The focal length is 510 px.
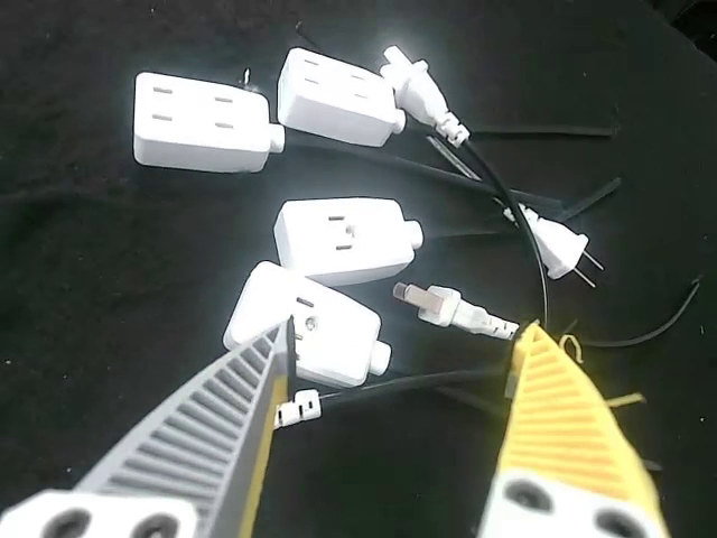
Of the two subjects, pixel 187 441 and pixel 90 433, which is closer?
pixel 187 441

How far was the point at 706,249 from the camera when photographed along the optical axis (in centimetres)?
27.1

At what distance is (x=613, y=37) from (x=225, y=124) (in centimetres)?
26.3

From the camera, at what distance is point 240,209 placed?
7.97 inches

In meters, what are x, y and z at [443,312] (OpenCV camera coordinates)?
(0.036, 0.019, 0.188)

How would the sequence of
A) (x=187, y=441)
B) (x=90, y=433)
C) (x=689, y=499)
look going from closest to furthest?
(x=187, y=441), (x=90, y=433), (x=689, y=499)

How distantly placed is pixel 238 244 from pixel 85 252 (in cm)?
5.3

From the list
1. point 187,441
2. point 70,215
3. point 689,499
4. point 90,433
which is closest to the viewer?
point 187,441

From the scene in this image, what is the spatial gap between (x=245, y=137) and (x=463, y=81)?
13.0cm

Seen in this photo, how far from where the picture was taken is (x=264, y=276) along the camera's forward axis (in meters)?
0.172

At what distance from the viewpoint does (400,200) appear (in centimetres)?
22.5

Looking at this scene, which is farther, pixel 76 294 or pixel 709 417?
pixel 709 417

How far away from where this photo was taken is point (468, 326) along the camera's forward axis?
0.635 ft

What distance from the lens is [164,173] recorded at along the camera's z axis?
199mm

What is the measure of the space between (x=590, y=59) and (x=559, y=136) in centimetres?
7.1

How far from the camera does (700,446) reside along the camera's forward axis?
223 millimetres

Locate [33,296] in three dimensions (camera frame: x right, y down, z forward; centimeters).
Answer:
(-10.4, 1.2, 17.1)

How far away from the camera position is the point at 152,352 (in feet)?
0.571

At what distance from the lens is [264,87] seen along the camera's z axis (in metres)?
0.224

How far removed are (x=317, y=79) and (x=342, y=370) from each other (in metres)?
0.116

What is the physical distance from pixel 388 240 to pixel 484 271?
0.055 metres

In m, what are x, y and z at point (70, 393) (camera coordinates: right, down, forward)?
(-0.088, 0.042, 0.163)

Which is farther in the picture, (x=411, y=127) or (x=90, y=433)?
(x=411, y=127)
